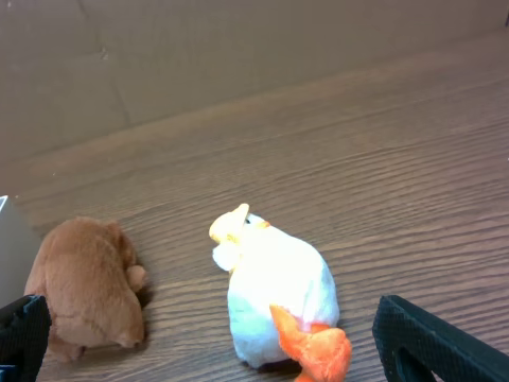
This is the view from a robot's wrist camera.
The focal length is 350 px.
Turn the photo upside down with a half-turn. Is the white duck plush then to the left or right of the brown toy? Left
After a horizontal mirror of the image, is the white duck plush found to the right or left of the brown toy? Left
